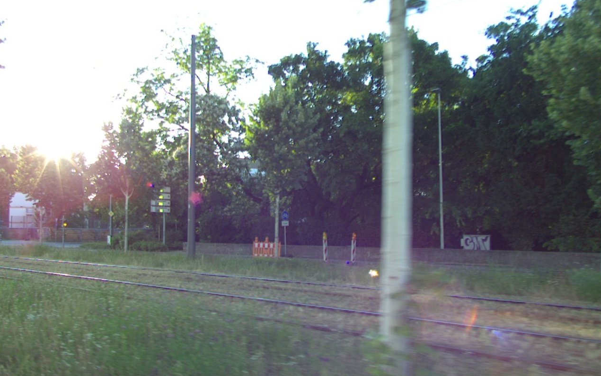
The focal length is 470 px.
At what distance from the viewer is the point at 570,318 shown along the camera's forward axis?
7.26m

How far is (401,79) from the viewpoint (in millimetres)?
2821

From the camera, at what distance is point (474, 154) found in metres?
26.8

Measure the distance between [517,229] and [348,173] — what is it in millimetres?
8958

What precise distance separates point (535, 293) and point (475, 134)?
15885 millimetres

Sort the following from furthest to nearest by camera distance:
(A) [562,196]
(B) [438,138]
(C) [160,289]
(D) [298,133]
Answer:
(B) [438,138]
(A) [562,196]
(D) [298,133]
(C) [160,289]

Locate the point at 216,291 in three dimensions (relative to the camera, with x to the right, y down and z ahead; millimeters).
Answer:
(-1796, 2134, 9797)

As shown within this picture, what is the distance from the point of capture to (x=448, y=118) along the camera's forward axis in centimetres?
2934

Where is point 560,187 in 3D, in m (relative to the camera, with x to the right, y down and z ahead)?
(11.55, 0.03, 22.70)

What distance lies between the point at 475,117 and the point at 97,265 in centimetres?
1928

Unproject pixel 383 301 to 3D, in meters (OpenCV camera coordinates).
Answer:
(1.50, 2.03, 8.75)

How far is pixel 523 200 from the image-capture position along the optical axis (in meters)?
22.9

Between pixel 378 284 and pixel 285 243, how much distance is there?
20952 millimetres

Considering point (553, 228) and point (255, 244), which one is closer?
point (553, 228)

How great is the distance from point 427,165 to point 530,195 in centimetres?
633

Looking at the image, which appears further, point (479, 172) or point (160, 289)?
point (479, 172)

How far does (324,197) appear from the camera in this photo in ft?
102

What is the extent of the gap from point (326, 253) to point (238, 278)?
1631 centimetres

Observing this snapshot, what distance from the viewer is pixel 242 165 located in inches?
1420

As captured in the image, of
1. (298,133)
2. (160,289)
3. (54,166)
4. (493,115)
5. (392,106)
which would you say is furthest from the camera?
(54,166)

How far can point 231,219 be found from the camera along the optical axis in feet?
121

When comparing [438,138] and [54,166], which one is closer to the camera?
[438,138]

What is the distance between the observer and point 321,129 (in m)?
17.4
